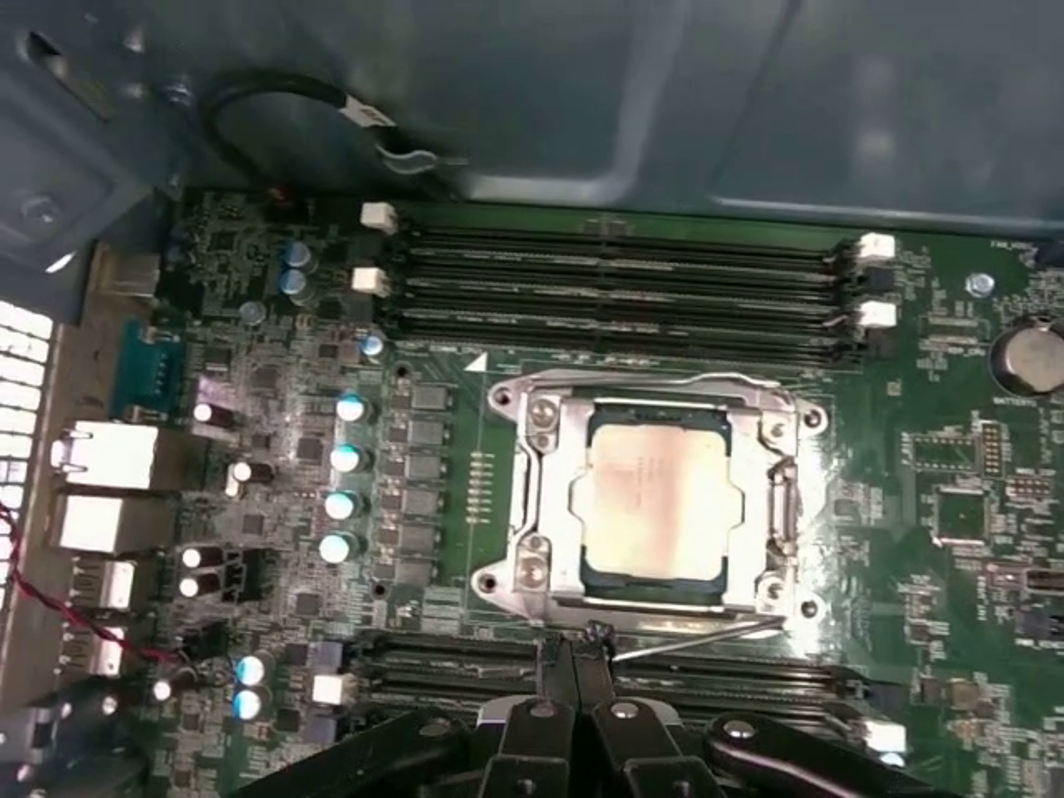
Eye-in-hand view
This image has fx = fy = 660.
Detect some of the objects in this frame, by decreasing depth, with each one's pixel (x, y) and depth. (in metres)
- black memory slot: [634, 248], 0.206 m
- black memory slot: [650, 275], 0.206 m
- black memory slot: [539, 333], 0.205 m
- black memory slot: [604, 310], 0.205 m
- silver cylindrical capacitor: [296, 255], 0.204 m
- silver cylindrical capacitor: [296, 286], 0.203 m
- black memory slot: [827, 298], 0.202 m
- silver cylindrical capacitor: [349, 408], 0.197 m
- green motherboard: [931, 554], 0.195 m
- silver cylindrical capacitor: [348, 458], 0.194 m
- silver cylindrical capacitor: [210, 414], 0.194 m
- silver cylindrical capacitor: [338, 506], 0.193 m
- silver cylindrical capacitor: [243, 471], 0.191 m
- silver cylindrical capacitor: [195, 556], 0.188 m
- silver cylindrical capacitor: [195, 586], 0.187 m
- silver cylindrical capacitor: [256, 669], 0.187 m
- silver cylindrical capacitor: [250, 704], 0.185 m
- silver cylindrical capacitor: [167, 687], 0.183 m
- black cable: [233, 87], 0.156 m

